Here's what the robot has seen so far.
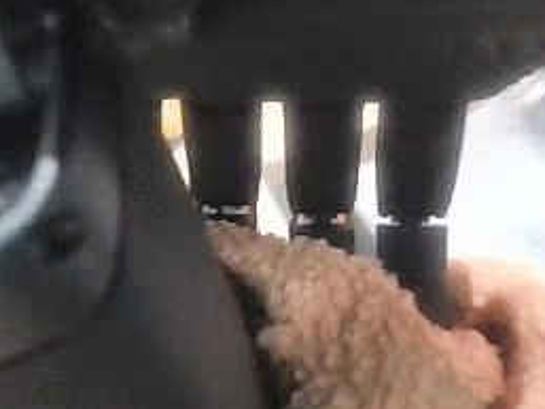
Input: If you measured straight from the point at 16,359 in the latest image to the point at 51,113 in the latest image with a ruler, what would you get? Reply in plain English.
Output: It's about 2.5 cm.
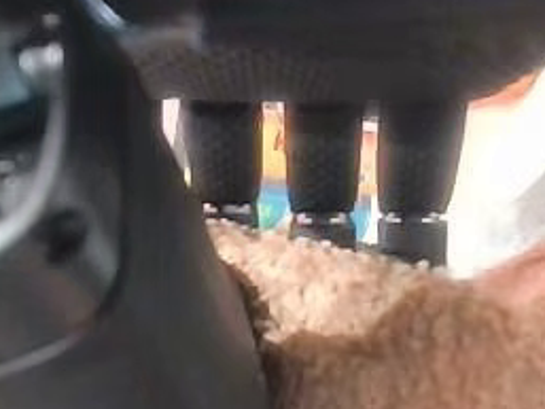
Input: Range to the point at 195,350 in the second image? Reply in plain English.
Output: It's 7.1 cm away.
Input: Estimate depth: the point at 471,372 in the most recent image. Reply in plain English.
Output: Roughly 9.4 cm from the viewpoint.
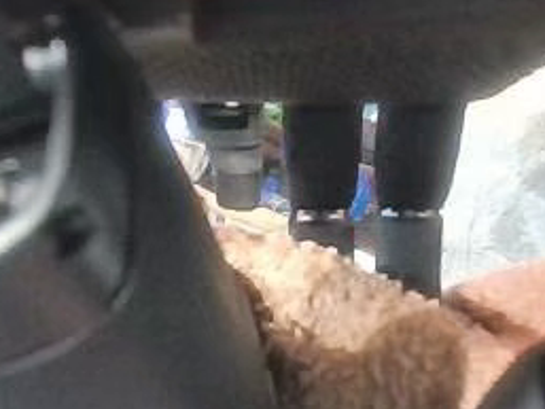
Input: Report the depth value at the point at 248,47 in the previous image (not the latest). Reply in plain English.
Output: It's roughly 7.2 cm from the lens.
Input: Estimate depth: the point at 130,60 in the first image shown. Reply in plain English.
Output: 6.7 cm.
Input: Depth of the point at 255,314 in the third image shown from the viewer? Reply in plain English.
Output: Its depth is about 10.0 cm.
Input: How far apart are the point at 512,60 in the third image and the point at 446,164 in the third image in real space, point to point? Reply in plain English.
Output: It's about 7.0 cm.
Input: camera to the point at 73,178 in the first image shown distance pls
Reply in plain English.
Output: Roughly 6.1 cm from the viewpoint.
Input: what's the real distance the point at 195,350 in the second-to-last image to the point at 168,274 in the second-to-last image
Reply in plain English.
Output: Somewhere around 1.1 cm.
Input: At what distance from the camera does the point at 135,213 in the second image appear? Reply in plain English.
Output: Roughly 6.2 cm.
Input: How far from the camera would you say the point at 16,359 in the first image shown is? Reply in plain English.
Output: Depth: 6.3 cm.
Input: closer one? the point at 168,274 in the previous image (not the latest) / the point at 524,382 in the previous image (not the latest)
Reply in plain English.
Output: I'd say the point at 168,274 in the previous image (not the latest).
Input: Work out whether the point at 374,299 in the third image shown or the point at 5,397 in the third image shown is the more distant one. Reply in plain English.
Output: I think the point at 374,299 in the third image shown.
